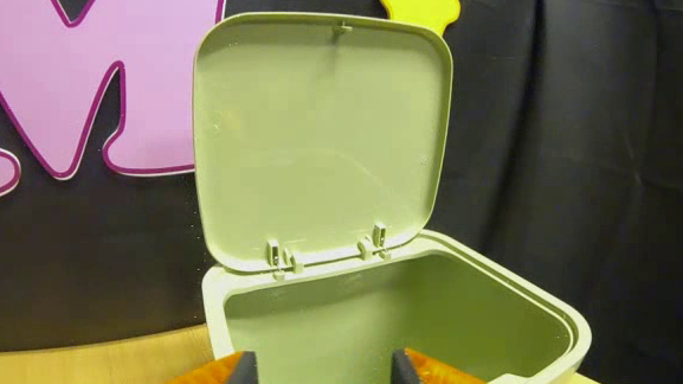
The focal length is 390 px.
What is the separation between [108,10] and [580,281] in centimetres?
103.5

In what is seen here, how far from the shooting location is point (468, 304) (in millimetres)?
268

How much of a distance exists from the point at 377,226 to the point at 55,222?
334mm

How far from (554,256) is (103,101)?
94.1cm

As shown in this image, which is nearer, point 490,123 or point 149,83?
point 149,83

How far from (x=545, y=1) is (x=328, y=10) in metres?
0.628

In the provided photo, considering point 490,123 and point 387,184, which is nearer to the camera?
point 387,184

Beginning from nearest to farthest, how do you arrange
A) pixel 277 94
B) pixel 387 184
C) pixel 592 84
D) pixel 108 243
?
pixel 277 94, pixel 387 184, pixel 108 243, pixel 592 84

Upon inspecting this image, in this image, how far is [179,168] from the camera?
0.379 meters

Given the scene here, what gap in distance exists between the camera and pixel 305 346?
306mm

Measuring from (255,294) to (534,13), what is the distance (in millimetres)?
880

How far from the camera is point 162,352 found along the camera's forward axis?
1.531 ft

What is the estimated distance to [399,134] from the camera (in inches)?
11.33

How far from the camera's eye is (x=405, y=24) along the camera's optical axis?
0.255 metres

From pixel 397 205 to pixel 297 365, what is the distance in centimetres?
18.4

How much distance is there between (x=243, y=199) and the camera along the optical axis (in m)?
0.243

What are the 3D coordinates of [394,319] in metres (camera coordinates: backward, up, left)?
(-0.348, -0.140, -0.053)

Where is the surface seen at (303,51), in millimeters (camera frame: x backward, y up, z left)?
(-229, 103, 24)

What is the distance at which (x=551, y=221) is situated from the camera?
80.2 cm

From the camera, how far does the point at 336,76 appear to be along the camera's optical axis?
0.809ft

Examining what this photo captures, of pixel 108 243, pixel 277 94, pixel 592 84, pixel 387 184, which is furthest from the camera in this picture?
pixel 592 84

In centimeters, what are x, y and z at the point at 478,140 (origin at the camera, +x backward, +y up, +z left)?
(-70.5, 11.4, -27.1)

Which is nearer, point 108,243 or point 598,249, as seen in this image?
point 108,243
